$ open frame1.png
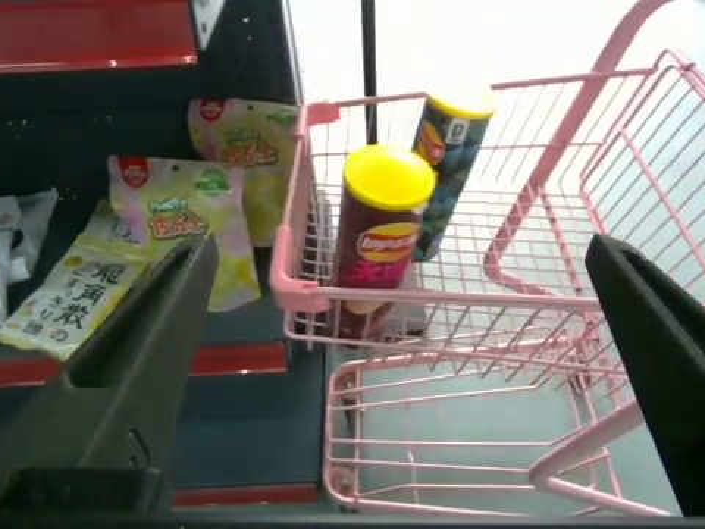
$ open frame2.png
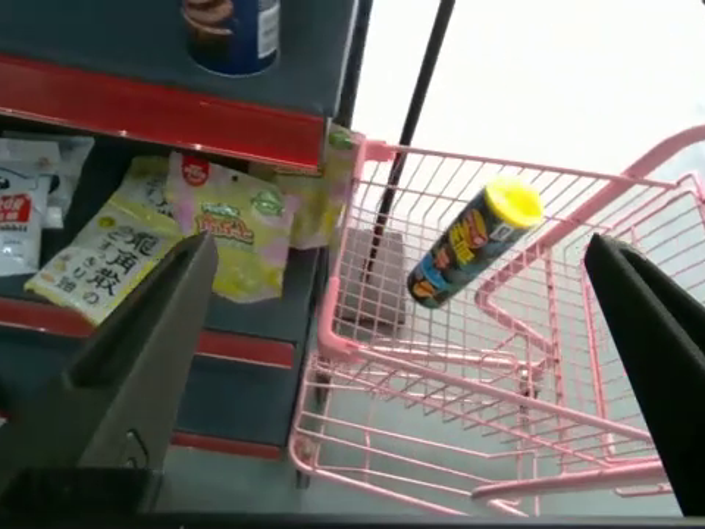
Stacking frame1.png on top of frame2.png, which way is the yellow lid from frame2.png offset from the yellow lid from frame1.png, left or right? right
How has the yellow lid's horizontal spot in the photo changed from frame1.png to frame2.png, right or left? right
